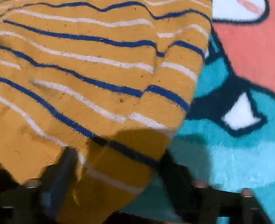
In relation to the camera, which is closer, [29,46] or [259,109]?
[259,109]

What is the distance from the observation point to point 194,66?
4.74 inches

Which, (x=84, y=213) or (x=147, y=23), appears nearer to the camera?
(x=84, y=213)

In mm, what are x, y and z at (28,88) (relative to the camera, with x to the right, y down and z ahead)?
(-105, -22, 141)

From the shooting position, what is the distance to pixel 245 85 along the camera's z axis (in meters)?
0.129

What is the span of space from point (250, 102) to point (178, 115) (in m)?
0.072

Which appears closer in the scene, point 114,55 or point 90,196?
point 90,196

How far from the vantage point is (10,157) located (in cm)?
12.3

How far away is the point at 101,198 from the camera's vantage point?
10.0 cm

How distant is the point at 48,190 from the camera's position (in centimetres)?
6.7

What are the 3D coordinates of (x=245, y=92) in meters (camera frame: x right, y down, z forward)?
(0.094, -0.015, 0.127)

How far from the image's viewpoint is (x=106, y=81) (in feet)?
0.451

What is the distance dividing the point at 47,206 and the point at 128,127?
0.222ft

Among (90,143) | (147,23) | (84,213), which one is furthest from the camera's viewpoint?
(147,23)

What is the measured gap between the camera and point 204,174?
0.383ft

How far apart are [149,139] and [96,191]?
0.048 m

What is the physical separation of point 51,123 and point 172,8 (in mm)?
160

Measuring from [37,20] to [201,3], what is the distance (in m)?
0.190

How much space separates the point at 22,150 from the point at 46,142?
0.028 m

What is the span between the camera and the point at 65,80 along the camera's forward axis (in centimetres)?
13.9

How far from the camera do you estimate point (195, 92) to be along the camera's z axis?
0.132m

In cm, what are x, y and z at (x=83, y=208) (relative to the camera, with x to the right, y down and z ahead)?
(-3.4, 6.5, 9.9)

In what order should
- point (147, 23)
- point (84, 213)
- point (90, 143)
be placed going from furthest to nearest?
point (147, 23) > point (90, 143) > point (84, 213)
